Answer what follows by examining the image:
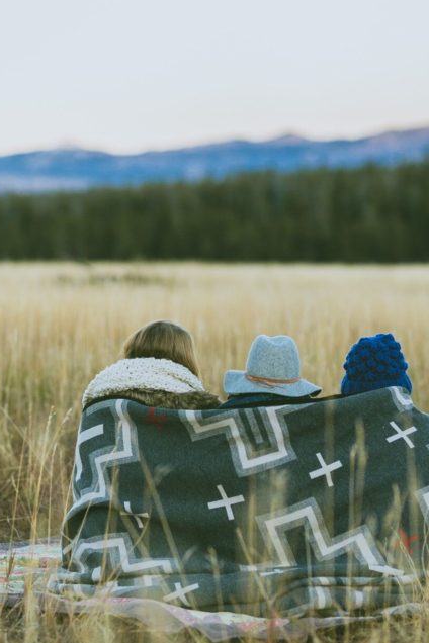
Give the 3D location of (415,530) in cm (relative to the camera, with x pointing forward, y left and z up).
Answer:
(298, -69, -71)

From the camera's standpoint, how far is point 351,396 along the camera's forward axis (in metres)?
3.10

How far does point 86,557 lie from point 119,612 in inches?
14.6

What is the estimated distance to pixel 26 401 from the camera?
5.30m

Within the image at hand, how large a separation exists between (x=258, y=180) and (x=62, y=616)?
173ft

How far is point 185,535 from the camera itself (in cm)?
311

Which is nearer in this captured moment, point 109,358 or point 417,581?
point 417,581

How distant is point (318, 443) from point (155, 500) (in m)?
0.61

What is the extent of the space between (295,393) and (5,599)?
1.23 metres

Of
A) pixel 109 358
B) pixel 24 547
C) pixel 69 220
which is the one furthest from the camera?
pixel 69 220

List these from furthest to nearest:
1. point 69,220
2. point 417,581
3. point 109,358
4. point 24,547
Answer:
point 69,220
point 109,358
point 24,547
point 417,581

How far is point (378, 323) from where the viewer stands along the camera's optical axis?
7.07 m

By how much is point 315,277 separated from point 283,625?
41.9ft

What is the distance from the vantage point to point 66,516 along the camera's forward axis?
10.4ft

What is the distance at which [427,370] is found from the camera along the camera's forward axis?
5831 millimetres

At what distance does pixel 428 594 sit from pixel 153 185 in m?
53.0

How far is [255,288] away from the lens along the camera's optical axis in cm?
1084

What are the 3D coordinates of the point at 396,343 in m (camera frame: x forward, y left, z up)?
(3.25, -0.68, -0.08)

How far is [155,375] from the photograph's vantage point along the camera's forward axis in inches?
128

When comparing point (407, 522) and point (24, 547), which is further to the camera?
point (24, 547)

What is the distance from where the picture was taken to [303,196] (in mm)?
52602

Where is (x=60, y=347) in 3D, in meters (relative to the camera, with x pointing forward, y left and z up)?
(6.18, 1.07, -0.18)

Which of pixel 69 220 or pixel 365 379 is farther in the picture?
pixel 69 220
